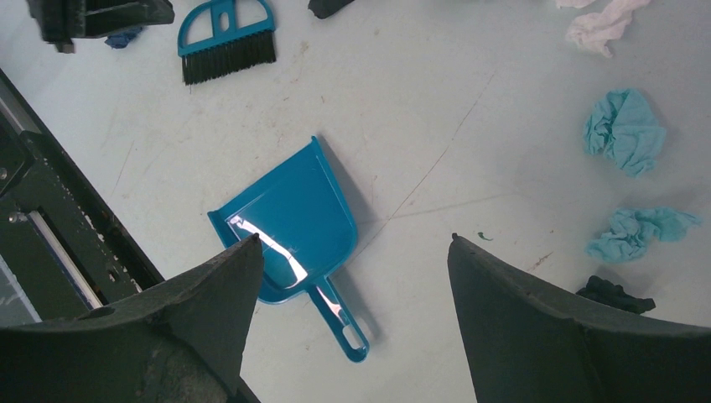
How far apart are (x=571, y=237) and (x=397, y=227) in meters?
0.135

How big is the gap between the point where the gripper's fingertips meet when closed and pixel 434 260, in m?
0.169

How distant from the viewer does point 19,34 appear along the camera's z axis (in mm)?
442

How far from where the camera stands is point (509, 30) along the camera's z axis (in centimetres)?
29.8

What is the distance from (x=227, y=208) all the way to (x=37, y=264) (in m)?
0.255

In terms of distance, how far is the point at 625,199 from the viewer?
26.9cm

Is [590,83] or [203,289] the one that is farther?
[590,83]

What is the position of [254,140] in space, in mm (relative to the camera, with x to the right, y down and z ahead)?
(-101, -59, 351)

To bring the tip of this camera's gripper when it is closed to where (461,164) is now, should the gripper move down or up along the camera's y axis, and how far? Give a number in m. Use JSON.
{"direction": "up", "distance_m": 0.047}

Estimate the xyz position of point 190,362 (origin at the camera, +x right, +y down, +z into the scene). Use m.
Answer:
(-0.040, 0.038, 0.085)

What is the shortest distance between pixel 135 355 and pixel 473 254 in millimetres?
99

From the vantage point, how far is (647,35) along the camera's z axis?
27.2 centimetres

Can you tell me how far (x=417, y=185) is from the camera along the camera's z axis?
31.0cm

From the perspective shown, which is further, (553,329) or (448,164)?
(448,164)

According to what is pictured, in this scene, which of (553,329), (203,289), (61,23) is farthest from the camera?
(61,23)

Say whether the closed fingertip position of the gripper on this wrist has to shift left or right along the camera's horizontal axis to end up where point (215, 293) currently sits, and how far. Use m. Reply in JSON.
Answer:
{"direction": "left", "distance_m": 0.038}

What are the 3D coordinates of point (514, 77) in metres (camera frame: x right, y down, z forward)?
(0.128, -0.102, 0.295)

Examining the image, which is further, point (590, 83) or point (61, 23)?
point (590, 83)

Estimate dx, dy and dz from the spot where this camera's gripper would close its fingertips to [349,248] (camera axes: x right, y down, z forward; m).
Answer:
(-0.006, 0.024, 0.162)

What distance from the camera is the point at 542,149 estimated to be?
0.286 metres

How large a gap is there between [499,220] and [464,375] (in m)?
0.129

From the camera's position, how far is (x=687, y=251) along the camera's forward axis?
258 mm

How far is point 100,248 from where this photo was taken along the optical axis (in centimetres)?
39.0

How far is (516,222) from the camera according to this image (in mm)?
288

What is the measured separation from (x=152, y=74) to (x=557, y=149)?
40.6 cm

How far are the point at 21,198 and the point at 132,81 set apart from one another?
0.654ft

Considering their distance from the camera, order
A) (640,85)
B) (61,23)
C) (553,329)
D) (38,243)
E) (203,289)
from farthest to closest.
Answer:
1. (38,243)
2. (640,85)
3. (61,23)
4. (203,289)
5. (553,329)
